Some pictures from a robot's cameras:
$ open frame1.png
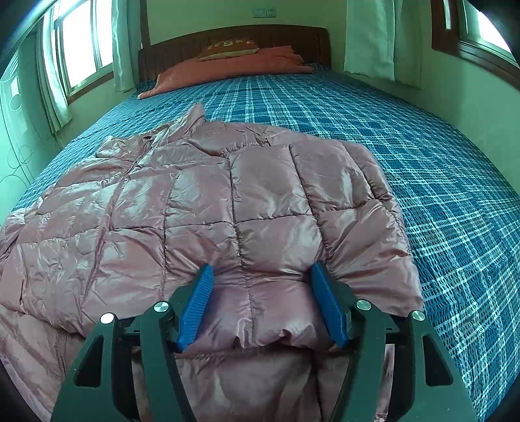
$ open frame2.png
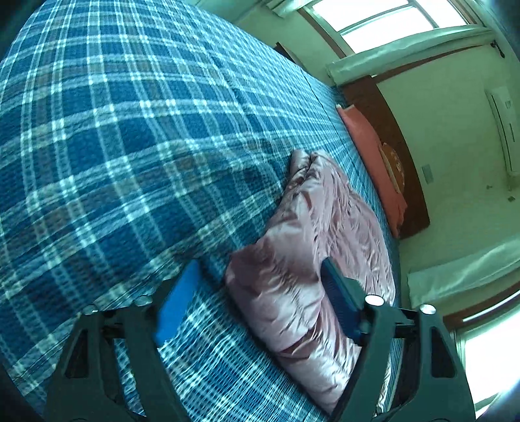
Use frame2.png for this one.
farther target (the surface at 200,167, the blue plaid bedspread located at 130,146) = the surface at 200,167
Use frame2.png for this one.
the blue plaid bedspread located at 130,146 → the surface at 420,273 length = 121.6 cm
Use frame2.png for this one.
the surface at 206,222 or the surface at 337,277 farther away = the surface at 206,222
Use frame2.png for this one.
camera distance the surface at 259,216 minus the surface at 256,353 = 5.8 cm
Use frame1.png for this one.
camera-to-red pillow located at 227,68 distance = 79.4 cm
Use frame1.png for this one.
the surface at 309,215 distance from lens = 13.3 cm
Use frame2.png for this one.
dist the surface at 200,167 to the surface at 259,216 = 7.1 cm
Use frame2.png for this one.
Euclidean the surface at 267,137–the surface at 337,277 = 20.5 cm
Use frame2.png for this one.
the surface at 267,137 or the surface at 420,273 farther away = the surface at 420,273
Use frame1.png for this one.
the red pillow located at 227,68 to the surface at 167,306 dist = 109.2 cm
